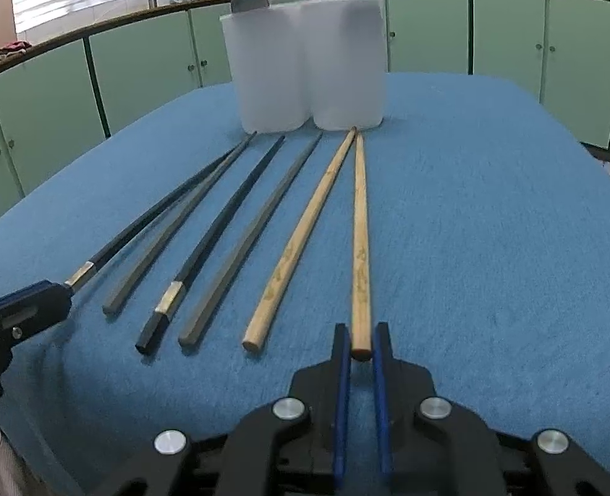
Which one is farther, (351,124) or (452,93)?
(452,93)

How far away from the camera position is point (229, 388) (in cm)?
12.9

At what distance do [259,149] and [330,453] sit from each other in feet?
0.918

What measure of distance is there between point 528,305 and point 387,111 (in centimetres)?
28.7

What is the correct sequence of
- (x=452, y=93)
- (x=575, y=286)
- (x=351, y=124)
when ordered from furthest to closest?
(x=452, y=93)
(x=351, y=124)
(x=575, y=286)

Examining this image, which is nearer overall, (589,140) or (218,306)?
(218,306)

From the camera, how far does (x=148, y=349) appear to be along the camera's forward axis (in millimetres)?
144

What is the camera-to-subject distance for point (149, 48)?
4.332 ft

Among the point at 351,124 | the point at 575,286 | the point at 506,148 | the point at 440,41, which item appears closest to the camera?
the point at 575,286

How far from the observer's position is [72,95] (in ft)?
3.850

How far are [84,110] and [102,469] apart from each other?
1.513 metres

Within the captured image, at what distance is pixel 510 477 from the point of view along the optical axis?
0.193 ft

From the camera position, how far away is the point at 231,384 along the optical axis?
0.130 meters

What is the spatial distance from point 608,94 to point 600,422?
1694 mm

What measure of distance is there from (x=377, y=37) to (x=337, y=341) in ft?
0.898

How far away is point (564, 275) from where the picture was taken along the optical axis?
144 mm

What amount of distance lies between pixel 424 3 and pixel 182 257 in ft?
6.071

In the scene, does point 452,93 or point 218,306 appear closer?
point 218,306

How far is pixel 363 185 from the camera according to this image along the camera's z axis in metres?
0.226

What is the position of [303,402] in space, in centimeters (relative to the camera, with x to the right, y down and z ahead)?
(-0.1, 3.5, 8.1)

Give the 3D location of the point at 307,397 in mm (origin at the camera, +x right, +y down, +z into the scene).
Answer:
(0, 37, 89)

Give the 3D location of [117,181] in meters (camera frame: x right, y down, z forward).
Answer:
(-0.174, -0.059, 0.317)

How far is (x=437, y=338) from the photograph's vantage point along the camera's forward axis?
0.132 meters
